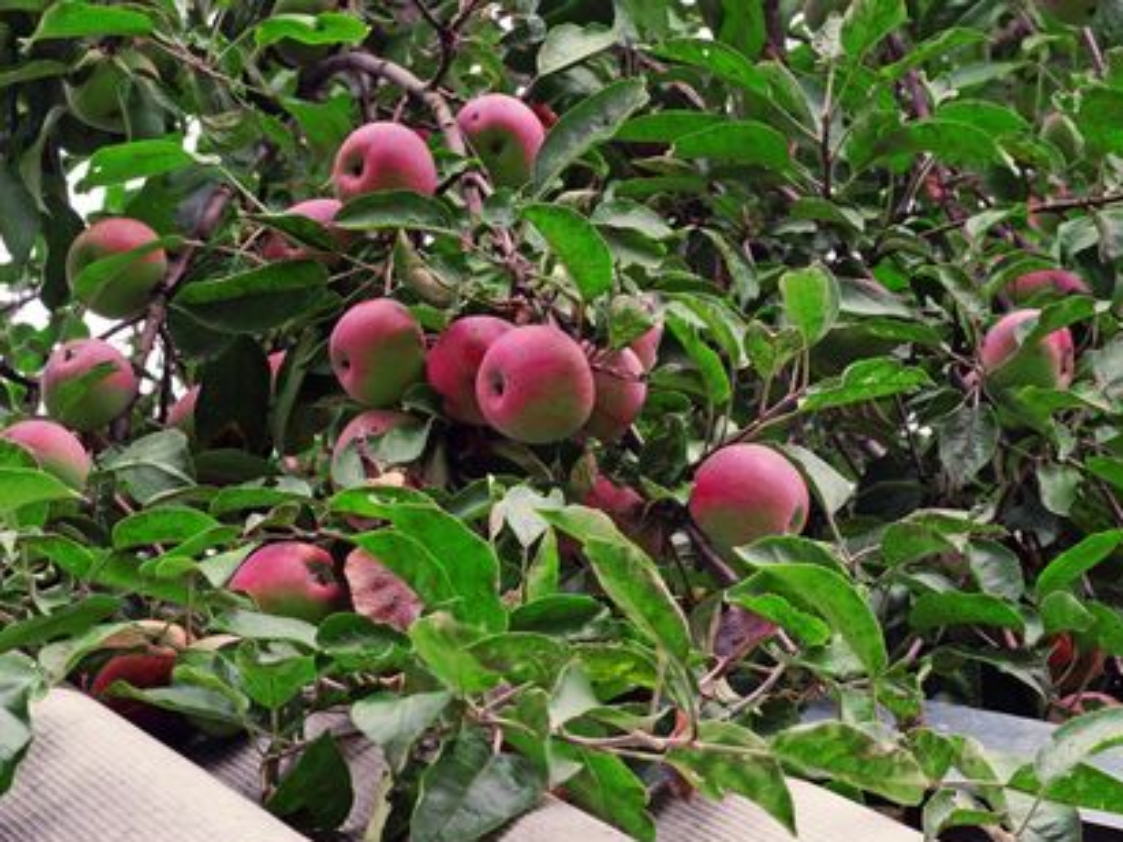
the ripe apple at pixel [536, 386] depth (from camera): 1.94 m.
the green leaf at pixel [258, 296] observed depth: 2.10 m.
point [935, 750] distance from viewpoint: 1.73 m.
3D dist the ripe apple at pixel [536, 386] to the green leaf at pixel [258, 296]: 0.23 m.
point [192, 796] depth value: 1.56 m.
